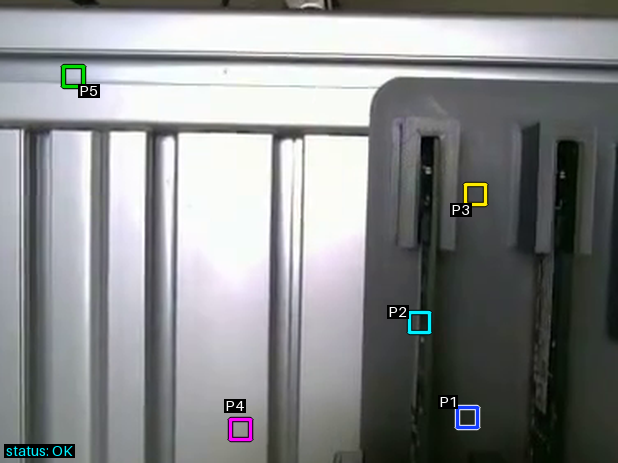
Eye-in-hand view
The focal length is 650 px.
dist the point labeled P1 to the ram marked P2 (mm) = 34
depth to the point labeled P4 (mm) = 209
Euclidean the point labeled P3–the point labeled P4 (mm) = 104
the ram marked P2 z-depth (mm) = 185
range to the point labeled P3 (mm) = 188
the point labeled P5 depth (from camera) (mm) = 210
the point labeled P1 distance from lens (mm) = 191
